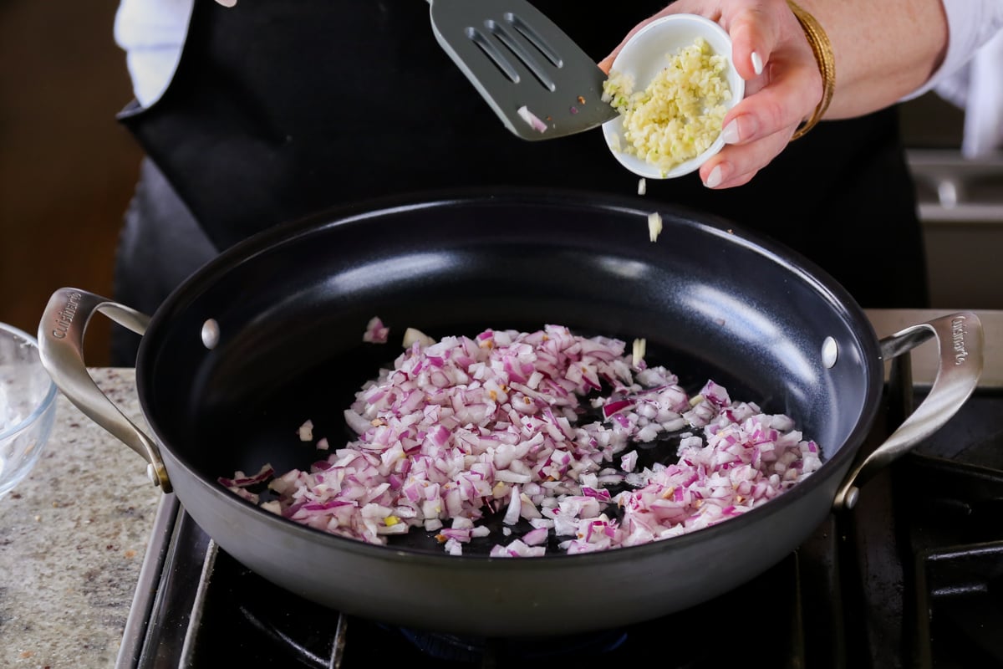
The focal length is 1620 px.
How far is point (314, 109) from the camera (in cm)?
83.0
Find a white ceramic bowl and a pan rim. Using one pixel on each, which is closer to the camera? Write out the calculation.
White ceramic bowl: at (653, 62), depth ≈ 68.0 cm
Pan rim: at (557, 201), depth ≈ 75.2 cm
Depths: 68.0 < 75.2
Closer to the camera: white ceramic bowl
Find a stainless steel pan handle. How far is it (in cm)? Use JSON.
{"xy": [76, 374], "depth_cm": 60.3}
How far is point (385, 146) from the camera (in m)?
0.842
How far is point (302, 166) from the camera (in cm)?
85.0
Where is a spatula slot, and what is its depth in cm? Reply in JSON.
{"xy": [516, 49], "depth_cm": 65.8}
